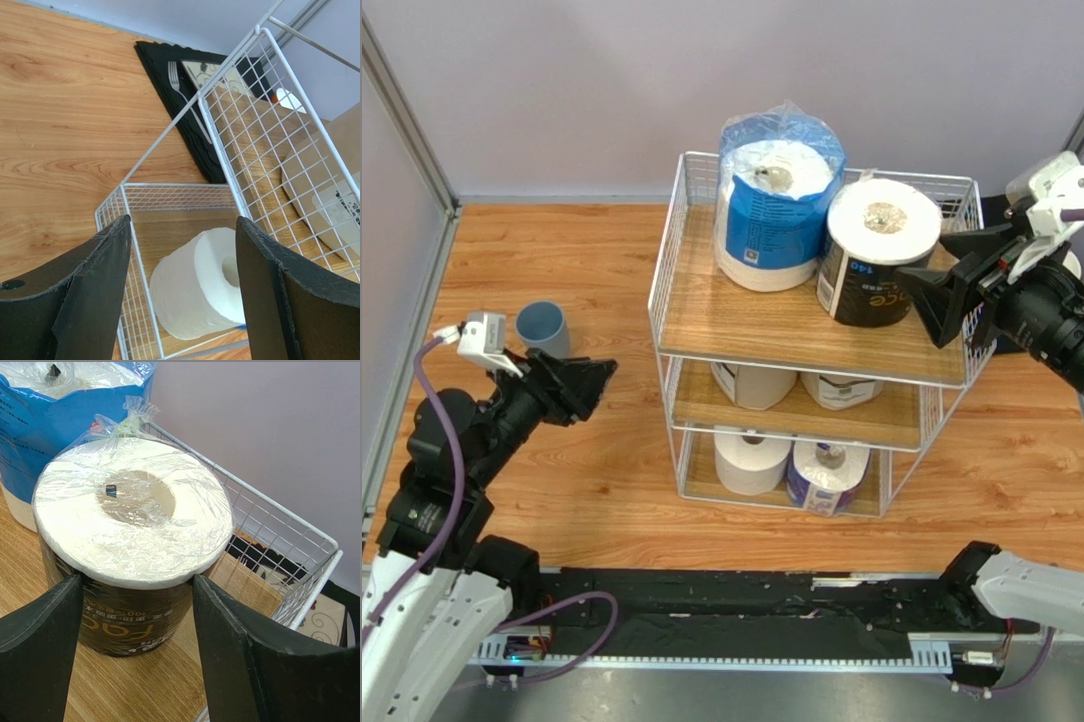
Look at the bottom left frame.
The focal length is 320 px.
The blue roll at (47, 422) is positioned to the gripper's left.
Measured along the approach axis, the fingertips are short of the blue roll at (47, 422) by 7.6 centimeters.
